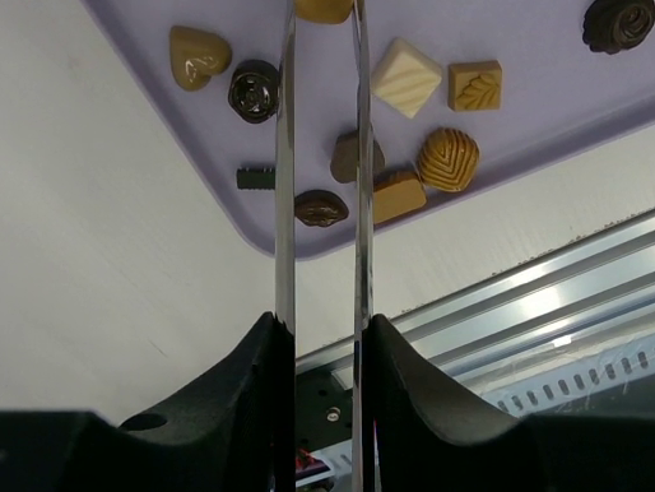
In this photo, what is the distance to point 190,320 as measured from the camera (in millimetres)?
331

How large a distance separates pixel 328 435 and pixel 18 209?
261mm

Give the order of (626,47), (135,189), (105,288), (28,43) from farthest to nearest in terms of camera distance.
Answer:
(105,288), (135,189), (28,43), (626,47)

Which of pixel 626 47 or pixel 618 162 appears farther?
pixel 618 162

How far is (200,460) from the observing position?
0.048 meters

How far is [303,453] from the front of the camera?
0.393 meters

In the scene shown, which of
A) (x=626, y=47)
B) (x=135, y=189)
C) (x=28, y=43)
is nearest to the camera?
(x=626, y=47)

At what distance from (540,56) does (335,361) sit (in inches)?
8.78

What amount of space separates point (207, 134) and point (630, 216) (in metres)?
0.236

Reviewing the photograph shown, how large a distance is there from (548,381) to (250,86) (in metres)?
0.279

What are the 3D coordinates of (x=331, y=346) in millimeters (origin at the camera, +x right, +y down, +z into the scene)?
(3, 68, 339)

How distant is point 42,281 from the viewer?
319mm

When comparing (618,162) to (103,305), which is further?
(103,305)

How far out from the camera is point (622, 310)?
31.1 cm

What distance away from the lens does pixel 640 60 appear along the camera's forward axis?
0.233 meters

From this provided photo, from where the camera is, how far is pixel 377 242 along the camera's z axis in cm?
29.3

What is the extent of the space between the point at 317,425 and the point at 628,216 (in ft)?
0.829

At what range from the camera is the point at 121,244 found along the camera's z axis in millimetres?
301

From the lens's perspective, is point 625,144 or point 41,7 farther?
point 625,144

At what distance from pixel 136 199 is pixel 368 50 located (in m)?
0.151

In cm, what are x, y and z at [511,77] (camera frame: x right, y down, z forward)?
(8.8, -8.1, 24.0)

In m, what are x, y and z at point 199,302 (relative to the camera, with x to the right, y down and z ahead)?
(-0.083, 0.037, 0.323)

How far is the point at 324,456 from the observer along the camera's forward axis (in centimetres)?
39.9
